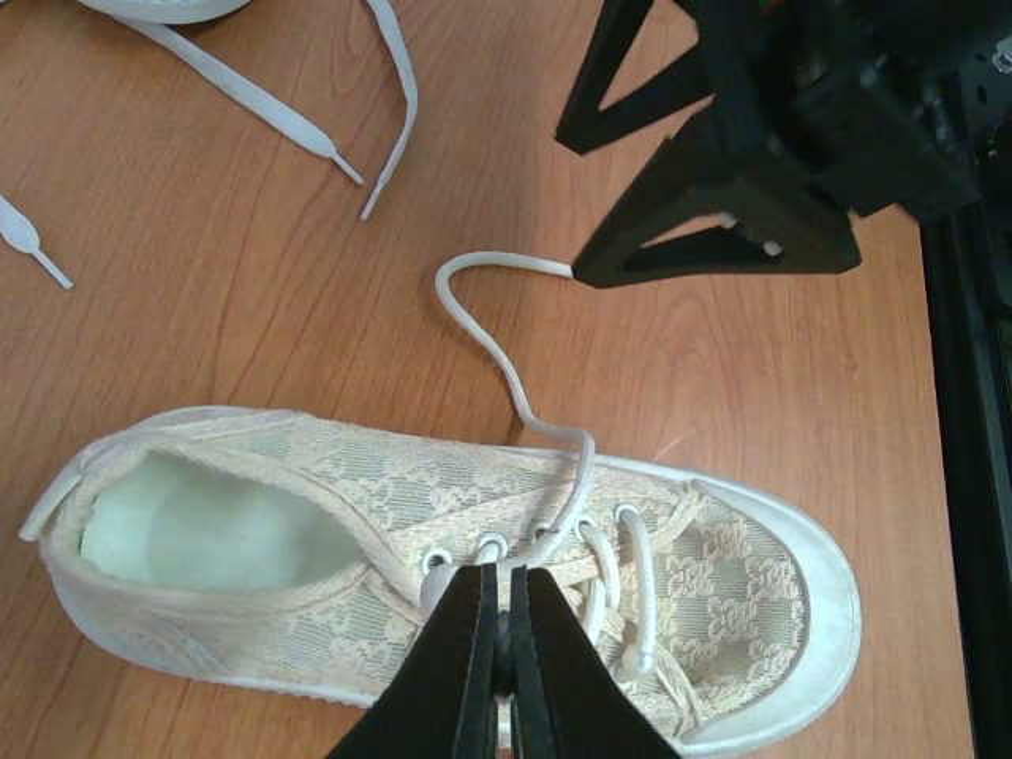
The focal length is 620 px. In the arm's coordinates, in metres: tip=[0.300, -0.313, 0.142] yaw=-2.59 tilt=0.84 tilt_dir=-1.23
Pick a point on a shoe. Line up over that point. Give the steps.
Shoe: pixel (233, 546)
Spot straight below the gripper: (419, 619)
Gap right in the picture ≈ -0.057 m
Gap up in the picture ≈ 0.018 m
Picture right, in the arm's axes = (cos(yaw), sin(yaw)) = (cos(-2.59), sin(-2.59)) = (-0.852, -0.524)
Picture up, in the arm's axes = (-sin(yaw), cos(yaw)) = (0.524, -0.852)
Move = gap right × picture right + gap up × picture up = -0.057 × (-0.852, -0.524) + 0.018 × (0.524, -0.852) = (0.058, 0.015) m
Goal = tip + move = (0.300, -0.313) + (0.058, 0.015) = (0.358, -0.298) m
Length of the move = √(0.058² + 0.015²) = 0.060 m
Lined up before the move (within 0.02 m)? 0.060 ≥ 0.02, so no
